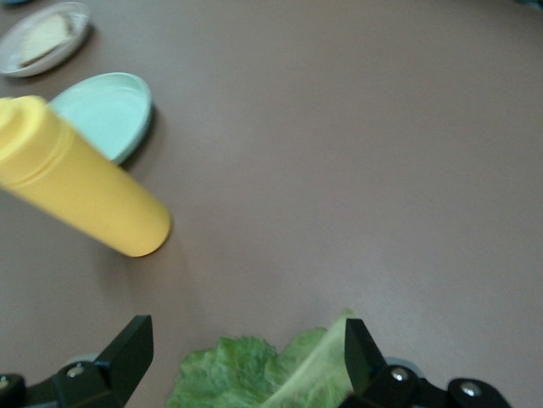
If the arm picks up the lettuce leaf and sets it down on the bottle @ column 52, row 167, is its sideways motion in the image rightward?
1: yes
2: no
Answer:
2: no
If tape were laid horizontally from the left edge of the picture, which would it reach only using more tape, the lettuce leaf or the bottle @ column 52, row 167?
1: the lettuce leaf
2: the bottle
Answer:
1: the lettuce leaf
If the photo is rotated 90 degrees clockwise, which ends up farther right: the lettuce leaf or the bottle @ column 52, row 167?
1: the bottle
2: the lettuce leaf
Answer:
1: the bottle
